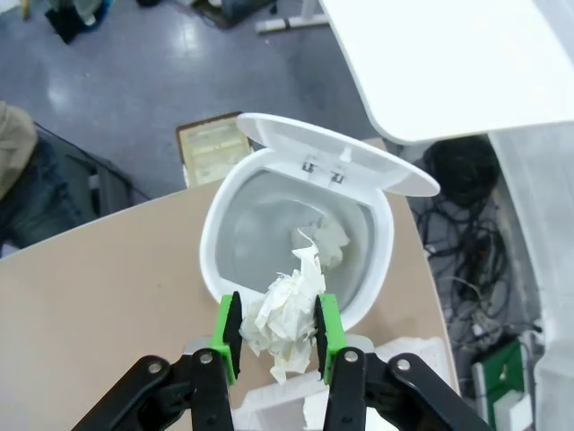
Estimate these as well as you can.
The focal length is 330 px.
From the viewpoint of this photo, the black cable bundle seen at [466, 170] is 49.8 in away.
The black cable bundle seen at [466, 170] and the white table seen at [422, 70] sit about 40.2 in from each other.
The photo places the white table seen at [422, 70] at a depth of 16.6 in.
